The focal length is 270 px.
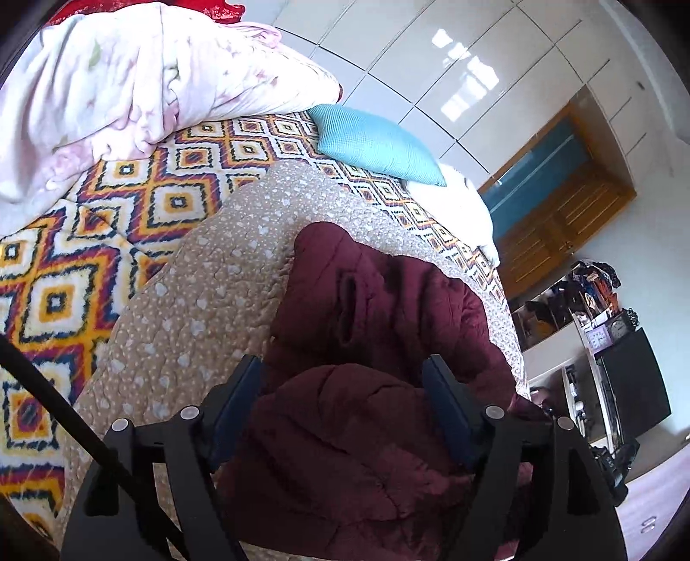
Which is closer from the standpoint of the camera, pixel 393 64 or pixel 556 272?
pixel 393 64

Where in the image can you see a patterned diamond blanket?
[107,241]

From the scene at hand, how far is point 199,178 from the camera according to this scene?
0.38 meters

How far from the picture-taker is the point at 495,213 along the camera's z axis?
2964 mm

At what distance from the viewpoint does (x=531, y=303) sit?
2108 millimetres

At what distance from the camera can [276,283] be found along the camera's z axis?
0.34 m

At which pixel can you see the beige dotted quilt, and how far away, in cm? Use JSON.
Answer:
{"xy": [207, 302], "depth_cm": 26.4}

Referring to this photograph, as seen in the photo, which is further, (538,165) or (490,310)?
(538,165)

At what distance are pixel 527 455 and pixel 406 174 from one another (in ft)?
2.69

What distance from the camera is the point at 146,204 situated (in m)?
0.28

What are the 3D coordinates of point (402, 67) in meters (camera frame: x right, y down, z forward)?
(0.424, -1.575, 1.372)

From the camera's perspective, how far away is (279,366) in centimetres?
25.2

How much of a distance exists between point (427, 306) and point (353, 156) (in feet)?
1.67

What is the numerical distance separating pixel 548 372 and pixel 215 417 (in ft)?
6.90

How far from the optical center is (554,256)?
210.4 cm

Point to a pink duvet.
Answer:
[130,86]

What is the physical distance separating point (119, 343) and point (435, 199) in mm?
909

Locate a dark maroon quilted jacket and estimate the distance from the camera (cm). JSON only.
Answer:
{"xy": [388, 327], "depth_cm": 31.7}

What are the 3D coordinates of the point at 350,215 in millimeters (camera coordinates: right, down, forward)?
(16, -153, 552)

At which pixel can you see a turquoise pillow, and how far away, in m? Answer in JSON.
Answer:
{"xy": [379, 142], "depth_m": 0.677}

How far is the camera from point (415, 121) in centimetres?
167.4

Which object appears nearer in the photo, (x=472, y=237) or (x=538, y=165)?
(x=472, y=237)
